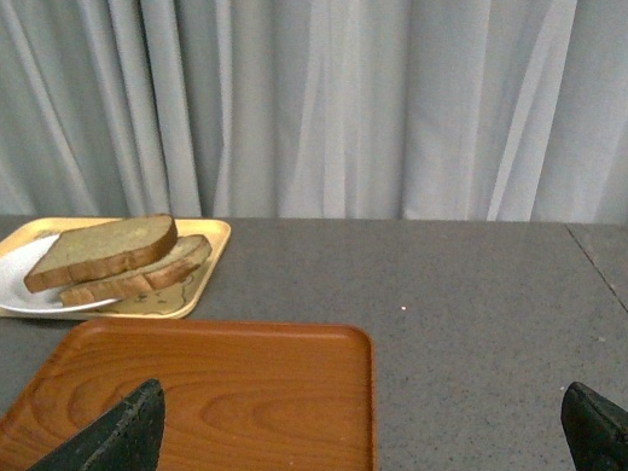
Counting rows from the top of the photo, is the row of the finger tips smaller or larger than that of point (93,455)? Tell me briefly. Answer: The row number is smaller for the finger tips.
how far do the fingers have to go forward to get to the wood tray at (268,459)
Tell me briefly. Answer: Approximately 7.0 in.
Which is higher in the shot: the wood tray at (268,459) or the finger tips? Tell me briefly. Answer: In the shot, the finger tips appear higher than the wood tray at (268,459).
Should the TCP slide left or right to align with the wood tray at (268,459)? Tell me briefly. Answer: Left, I think.
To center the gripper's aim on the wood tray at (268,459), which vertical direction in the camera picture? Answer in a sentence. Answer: The answer is down.
